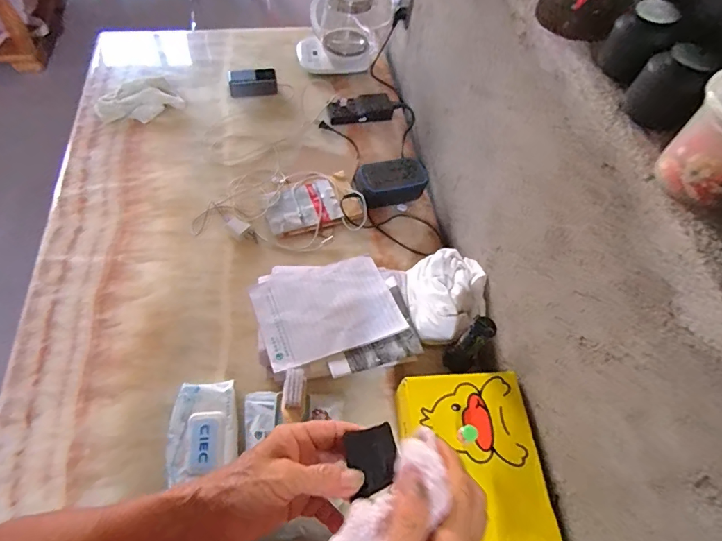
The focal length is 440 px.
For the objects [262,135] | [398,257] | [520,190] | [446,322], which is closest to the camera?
[520,190]

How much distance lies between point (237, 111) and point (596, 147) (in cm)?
90.4

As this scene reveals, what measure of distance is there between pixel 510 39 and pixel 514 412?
58.5 centimetres

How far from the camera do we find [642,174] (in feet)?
1.597

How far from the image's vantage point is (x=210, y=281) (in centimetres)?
88.3

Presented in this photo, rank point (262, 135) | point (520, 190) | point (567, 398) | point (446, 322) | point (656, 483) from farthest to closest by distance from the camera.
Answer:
1. point (262, 135)
2. point (446, 322)
3. point (520, 190)
4. point (567, 398)
5. point (656, 483)

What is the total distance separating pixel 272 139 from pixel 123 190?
1.248 feet

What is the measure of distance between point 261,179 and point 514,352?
26.11 inches

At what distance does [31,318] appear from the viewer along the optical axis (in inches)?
31.28

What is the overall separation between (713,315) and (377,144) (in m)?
0.832

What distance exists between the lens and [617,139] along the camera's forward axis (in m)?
0.516

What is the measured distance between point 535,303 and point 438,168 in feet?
1.518

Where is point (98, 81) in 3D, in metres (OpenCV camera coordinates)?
(-0.758, -0.546, 1.202)

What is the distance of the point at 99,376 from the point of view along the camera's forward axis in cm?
76.1

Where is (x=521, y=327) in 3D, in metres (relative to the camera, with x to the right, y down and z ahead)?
(0.257, 0.092, 0.745)

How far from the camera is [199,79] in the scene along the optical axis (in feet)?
3.903

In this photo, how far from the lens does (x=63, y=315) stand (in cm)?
81.3

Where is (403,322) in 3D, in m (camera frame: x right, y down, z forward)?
(0.075, 0.097, 0.830)

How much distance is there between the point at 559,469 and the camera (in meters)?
0.663

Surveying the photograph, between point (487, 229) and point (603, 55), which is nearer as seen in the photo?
point (603, 55)

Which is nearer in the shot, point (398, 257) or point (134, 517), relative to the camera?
point (134, 517)

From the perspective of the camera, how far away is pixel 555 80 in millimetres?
618
